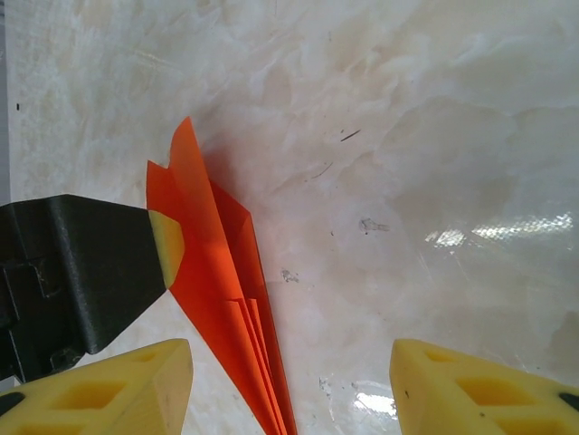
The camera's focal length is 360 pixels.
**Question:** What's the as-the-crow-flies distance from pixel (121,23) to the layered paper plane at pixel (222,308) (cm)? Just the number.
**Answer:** 27.0

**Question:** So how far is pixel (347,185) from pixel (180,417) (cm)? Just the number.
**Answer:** 11.0

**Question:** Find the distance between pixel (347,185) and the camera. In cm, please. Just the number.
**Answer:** 15.9

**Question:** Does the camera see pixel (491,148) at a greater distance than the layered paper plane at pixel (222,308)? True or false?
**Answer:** false

